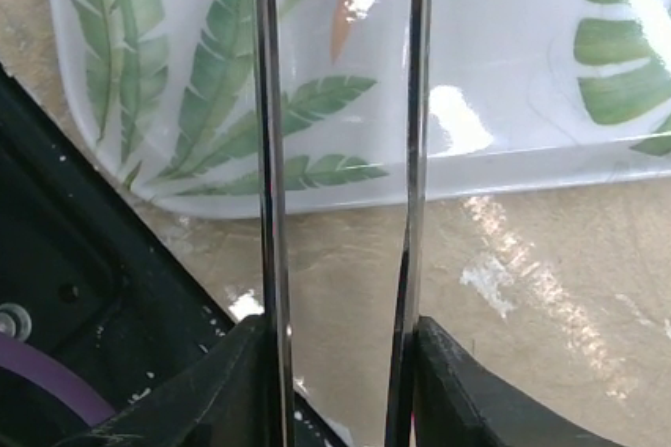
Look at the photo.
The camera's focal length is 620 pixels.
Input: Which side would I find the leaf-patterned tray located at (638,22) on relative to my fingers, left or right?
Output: Right.
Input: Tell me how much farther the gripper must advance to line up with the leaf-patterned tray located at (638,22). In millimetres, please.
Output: 88 mm.
